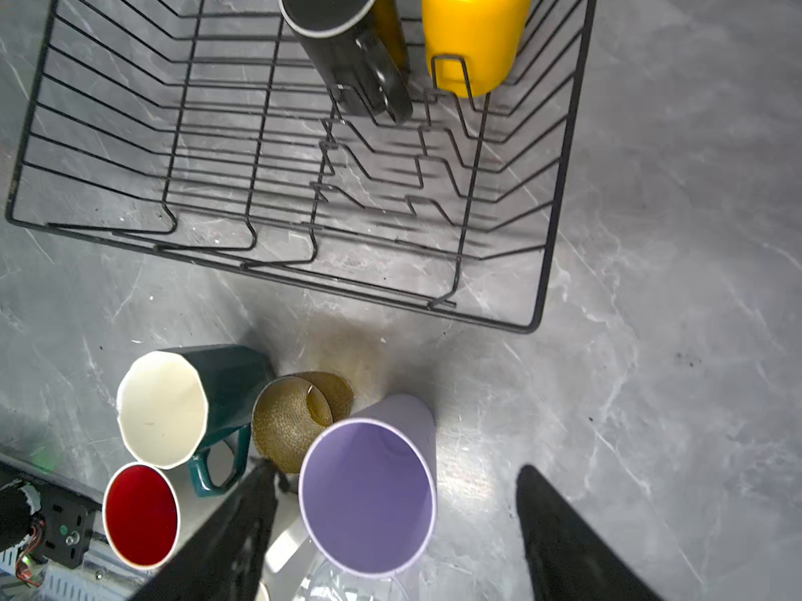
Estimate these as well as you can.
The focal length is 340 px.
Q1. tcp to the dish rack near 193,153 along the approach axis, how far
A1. Approx. 14.3 inches

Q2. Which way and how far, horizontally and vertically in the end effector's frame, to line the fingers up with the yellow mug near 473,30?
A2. 2.3 inches right / 5.2 inches up

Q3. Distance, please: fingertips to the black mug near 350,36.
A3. Approx. 10.0 inches

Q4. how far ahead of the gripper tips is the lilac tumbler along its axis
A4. Approx. 4.2 inches

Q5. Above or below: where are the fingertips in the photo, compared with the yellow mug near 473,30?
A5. Below

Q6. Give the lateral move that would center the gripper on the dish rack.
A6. 9.0 inches left

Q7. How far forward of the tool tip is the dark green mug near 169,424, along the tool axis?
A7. Approx. 5.8 inches

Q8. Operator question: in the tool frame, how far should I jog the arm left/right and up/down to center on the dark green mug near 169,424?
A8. 7.3 inches left / 5.4 inches down

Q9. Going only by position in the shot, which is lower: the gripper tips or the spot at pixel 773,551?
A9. The spot at pixel 773,551

